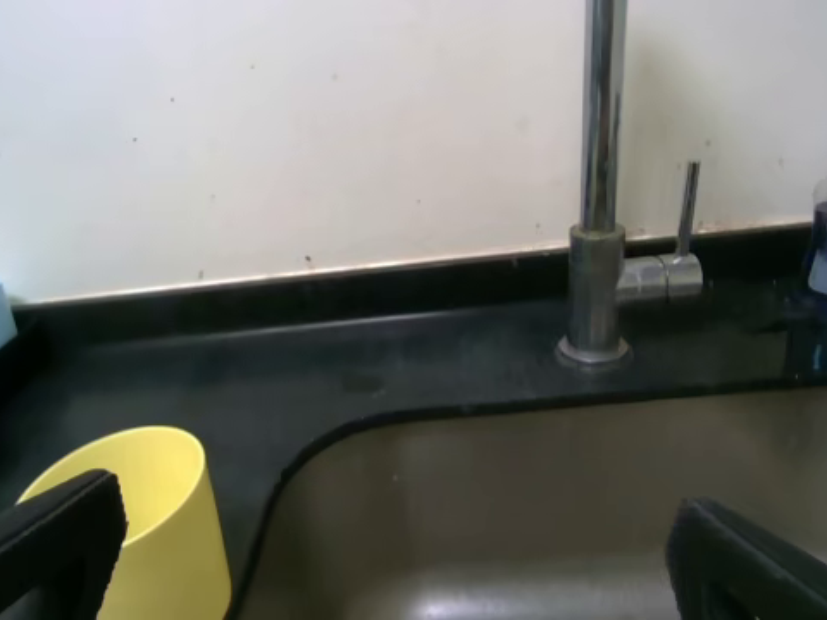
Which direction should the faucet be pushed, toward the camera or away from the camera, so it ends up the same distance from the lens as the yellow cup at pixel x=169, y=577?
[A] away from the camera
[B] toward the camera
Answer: [B]
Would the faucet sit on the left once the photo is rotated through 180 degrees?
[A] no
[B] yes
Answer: [B]
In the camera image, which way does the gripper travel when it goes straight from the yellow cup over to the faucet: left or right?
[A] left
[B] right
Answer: [B]
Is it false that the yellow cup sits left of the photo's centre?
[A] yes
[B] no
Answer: [B]
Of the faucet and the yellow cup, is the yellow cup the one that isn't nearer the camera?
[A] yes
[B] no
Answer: [B]
